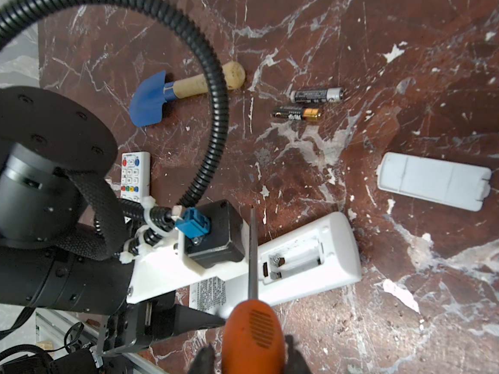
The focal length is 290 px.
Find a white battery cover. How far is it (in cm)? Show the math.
Pixel: (433, 180)
Edge pixels: (430, 201), (437, 159)
Span in pixels = sqrt((437 - 430)^2 + (201 - 159)^2) = 43 px
Actual span ≈ 2.6 cm
Distance from the camera = focal length * actual span / span in pixels = 290 * 2.6 / 43 = 17.5 cm
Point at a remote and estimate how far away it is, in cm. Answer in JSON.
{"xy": [308, 256], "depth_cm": 23.1}
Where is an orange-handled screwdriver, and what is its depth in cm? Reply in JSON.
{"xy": [252, 332], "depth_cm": 9.4}
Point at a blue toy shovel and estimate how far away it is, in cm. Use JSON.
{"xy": [151, 102], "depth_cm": 36.6}
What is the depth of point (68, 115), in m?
0.159
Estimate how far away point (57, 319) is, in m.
0.606
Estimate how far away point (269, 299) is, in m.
0.239
